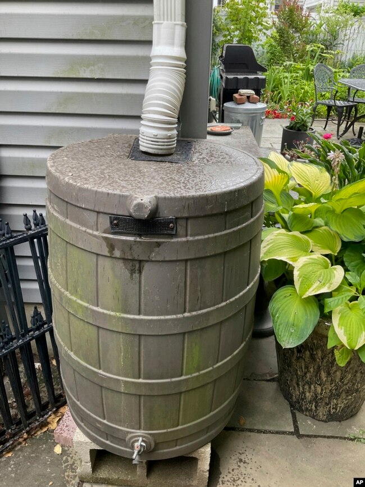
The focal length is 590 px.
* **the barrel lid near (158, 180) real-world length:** 0.65 meters
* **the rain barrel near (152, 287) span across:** 0.61 meters
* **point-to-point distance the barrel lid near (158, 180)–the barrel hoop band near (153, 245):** 0.22 meters
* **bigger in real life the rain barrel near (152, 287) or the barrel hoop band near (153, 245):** the rain barrel
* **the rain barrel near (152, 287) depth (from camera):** 1.71 meters
